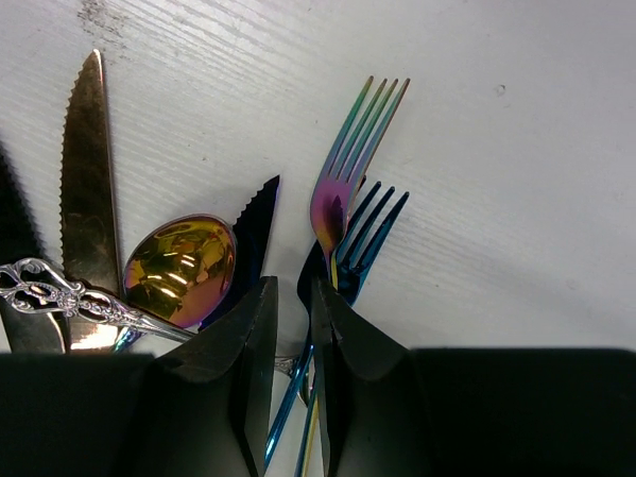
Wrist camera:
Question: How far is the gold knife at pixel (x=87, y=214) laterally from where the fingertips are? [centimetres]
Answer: 7.1cm left

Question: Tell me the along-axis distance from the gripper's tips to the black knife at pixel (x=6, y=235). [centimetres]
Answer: 0.9cm

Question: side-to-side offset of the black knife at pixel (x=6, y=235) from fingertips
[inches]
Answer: 3.9in left

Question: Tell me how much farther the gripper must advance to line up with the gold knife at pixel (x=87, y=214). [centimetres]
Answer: 1.5cm

